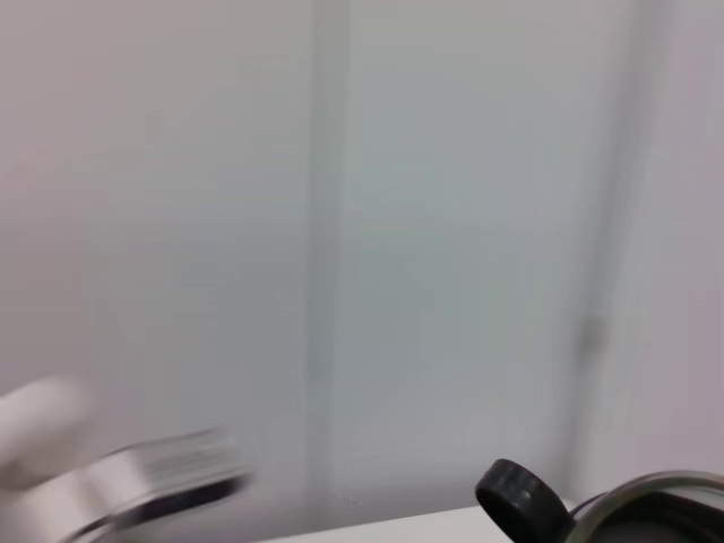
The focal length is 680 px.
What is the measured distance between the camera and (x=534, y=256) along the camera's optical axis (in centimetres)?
75.2

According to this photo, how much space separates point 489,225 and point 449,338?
0.133 m

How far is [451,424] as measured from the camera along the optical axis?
2.619ft

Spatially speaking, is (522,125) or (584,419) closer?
(522,125)

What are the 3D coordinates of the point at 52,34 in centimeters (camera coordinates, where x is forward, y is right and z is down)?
(58.6, -26.8, -20.3)

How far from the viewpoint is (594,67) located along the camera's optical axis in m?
0.709

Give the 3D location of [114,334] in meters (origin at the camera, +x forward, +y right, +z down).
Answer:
(0.668, -0.246, 0.058)

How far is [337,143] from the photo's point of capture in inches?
26.19

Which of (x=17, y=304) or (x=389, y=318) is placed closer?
(x=17, y=304)

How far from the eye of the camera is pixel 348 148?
0.670 meters

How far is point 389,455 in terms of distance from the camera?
0.792m

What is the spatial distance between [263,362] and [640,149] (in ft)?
1.495

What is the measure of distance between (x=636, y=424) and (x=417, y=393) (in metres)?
0.245

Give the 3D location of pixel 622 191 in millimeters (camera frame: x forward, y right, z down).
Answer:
(729, 268, -87)

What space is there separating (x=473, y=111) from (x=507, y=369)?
29.6 cm

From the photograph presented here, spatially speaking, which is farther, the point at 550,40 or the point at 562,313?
the point at 562,313

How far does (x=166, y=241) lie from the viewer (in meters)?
0.656

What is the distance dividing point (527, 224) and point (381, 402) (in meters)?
0.253

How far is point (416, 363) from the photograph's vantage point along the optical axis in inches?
29.98

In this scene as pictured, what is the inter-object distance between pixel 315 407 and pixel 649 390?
369 millimetres

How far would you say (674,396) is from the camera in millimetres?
754
